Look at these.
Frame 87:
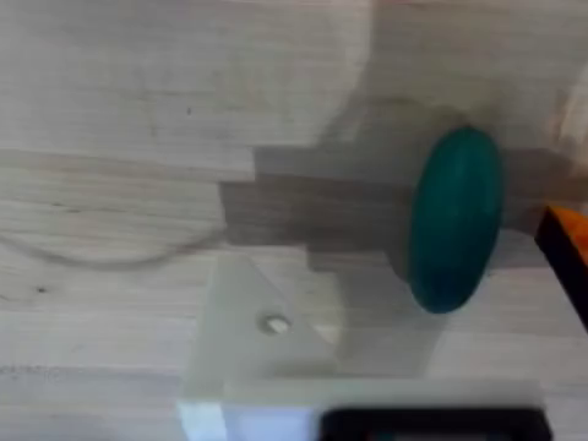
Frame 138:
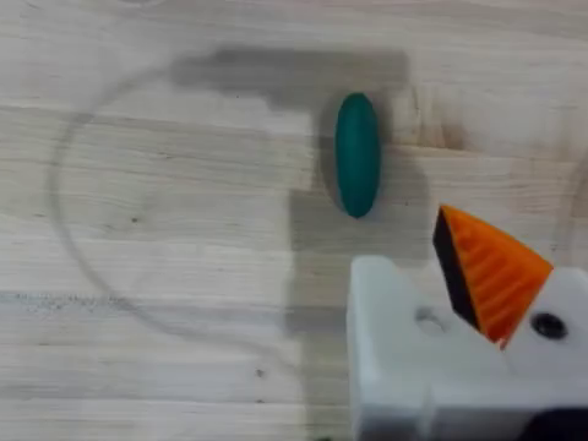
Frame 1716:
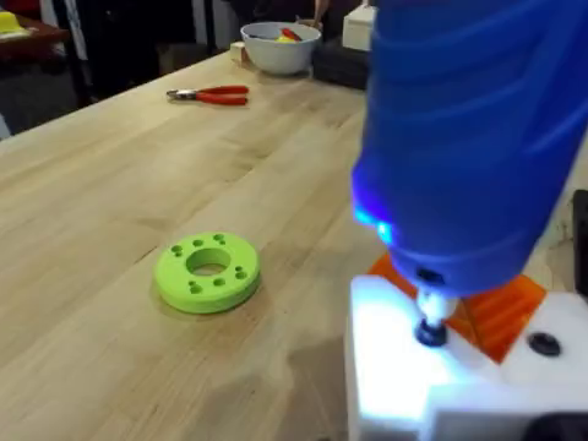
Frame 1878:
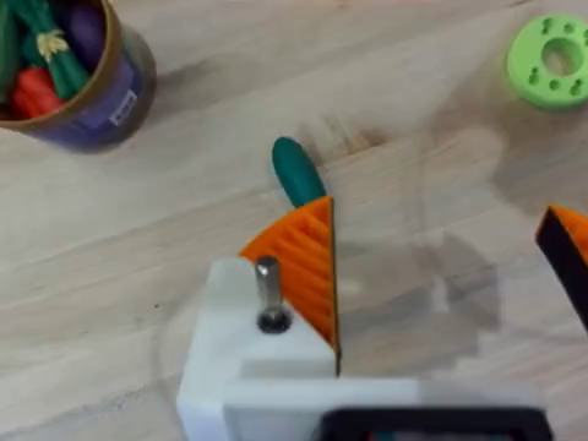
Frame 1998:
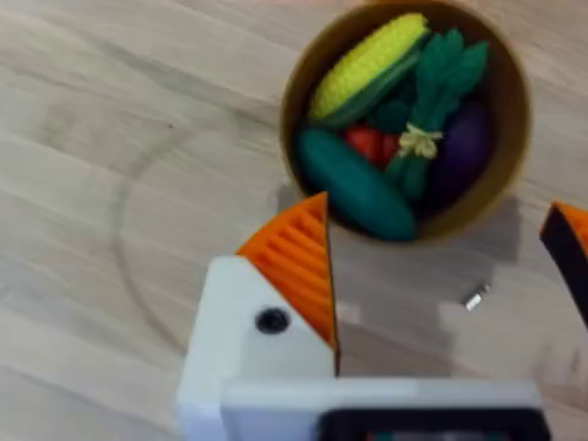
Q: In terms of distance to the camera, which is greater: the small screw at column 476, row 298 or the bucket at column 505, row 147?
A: small screw
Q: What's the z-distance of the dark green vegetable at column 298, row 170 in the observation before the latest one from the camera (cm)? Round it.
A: 40
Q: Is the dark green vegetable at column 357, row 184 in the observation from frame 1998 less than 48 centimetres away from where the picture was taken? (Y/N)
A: Y
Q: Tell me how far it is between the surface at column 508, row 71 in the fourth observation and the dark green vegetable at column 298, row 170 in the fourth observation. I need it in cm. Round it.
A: 24
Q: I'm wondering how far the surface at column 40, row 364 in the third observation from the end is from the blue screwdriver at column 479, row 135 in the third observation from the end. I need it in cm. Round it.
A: 35
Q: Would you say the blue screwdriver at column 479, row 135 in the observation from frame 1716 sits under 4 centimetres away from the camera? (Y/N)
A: N
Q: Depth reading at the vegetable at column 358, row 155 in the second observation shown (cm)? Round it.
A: 31
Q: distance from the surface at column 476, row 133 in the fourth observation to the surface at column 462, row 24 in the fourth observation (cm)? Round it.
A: 13
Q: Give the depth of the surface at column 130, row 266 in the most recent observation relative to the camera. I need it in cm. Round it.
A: 37
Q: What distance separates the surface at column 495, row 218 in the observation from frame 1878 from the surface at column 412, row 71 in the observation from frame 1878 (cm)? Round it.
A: 17
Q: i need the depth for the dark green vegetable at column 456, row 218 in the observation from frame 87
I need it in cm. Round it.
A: 14
